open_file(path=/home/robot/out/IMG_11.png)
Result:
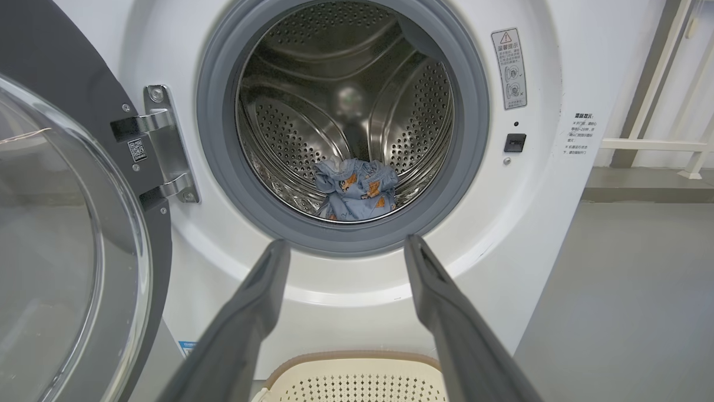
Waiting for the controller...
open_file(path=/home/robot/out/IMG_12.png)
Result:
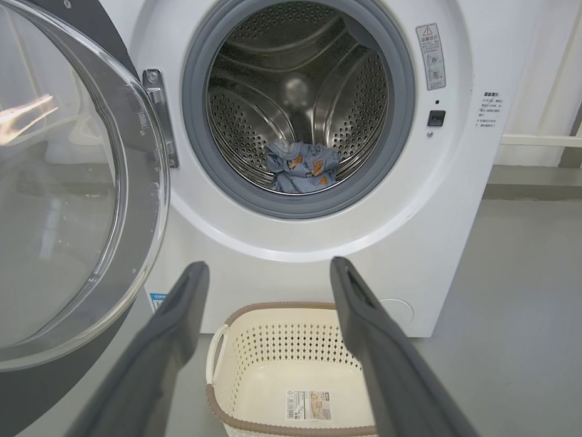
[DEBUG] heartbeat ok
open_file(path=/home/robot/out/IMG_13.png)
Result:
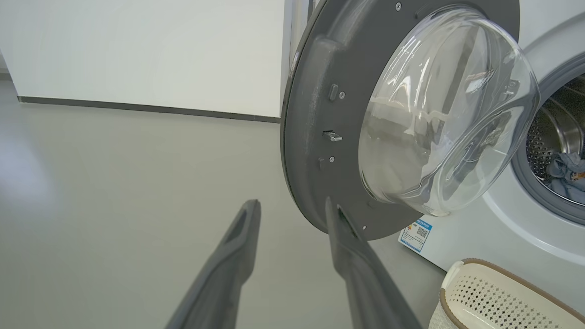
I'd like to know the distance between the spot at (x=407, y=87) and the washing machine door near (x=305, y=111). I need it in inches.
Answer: 4.6 inches
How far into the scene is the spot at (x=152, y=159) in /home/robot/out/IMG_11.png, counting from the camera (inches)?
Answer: 11.1 inches
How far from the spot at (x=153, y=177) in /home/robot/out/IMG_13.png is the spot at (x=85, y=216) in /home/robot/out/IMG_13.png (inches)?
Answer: 9.7 inches
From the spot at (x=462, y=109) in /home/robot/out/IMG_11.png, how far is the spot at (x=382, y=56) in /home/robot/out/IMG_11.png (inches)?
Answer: 12.2 inches
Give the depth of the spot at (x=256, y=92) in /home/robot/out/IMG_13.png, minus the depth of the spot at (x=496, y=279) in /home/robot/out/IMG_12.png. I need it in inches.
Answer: 29.2 inches
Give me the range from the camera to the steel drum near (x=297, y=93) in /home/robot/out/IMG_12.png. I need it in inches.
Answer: 28.4 inches
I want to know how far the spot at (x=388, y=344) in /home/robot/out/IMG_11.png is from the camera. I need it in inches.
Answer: 18.0 inches
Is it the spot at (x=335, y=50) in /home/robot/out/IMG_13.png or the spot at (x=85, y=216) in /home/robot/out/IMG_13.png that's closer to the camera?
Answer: the spot at (x=335, y=50) in /home/robot/out/IMG_13.png
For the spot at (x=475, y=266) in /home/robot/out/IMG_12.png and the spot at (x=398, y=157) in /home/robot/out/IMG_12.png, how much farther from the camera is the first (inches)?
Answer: 16.5 inches
